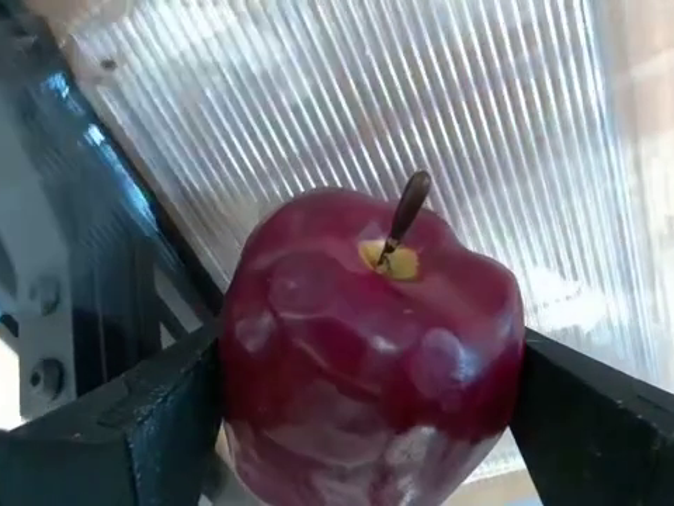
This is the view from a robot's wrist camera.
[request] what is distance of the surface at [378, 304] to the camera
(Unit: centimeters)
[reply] It's 7.7 centimeters away.
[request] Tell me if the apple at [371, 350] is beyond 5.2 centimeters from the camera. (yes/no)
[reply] Yes.
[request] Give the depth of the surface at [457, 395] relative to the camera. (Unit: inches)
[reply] Somewhere near 3.0 inches.
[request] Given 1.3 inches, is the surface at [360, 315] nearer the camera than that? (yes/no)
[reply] No.
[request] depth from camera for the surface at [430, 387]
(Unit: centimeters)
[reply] About 7.5 centimeters from the camera.
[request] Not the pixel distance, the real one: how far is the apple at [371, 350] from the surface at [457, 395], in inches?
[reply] Around 0.7 inches.
